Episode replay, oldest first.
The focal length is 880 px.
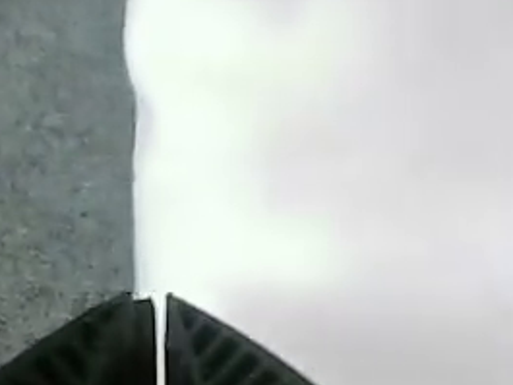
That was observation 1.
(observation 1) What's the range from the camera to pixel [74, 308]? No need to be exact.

21cm

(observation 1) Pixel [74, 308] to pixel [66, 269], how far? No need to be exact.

1cm

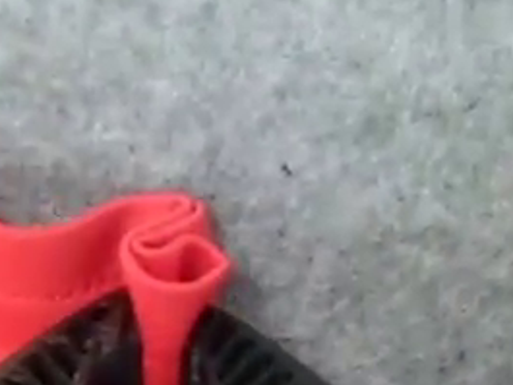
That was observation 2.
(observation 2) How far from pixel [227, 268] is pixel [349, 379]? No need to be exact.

3cm

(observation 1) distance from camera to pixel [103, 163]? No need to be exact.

20cm

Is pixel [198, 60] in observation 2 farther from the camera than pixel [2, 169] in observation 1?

no

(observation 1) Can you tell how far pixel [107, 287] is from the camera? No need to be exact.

21cm

